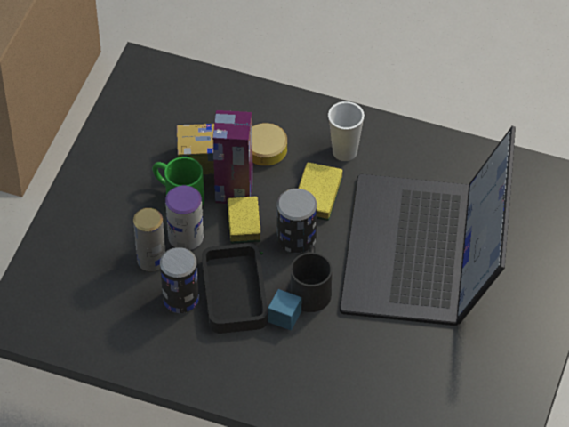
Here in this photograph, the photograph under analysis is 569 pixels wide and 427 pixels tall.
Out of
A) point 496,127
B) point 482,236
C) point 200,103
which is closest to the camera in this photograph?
point 482,236

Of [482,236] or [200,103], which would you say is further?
[200,103]

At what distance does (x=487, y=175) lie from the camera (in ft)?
12.847

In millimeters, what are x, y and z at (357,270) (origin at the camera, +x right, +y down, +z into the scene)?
(136, 106, 3897)

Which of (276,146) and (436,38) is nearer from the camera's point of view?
(276,146)

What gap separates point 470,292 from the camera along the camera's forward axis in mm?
3795

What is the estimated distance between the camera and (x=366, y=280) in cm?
388.3

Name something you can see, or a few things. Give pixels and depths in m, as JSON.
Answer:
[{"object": "cup", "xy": [345, 129], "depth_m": 3.977}, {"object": "sponge", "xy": [322, 187], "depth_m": 3.996}]

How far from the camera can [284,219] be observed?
386.2 centimetres

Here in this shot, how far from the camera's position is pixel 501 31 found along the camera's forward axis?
5501mm

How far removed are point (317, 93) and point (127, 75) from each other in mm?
384

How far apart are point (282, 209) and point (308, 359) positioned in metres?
0.284

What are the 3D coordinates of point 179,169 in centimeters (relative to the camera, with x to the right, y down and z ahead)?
(-20.0, -8.4, 399.0)

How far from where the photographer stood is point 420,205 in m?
3.989

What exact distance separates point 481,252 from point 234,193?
1.627 feet

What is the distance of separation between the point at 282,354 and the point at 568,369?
1259 mm

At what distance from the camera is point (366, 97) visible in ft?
17.602

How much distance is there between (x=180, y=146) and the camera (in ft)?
13.147
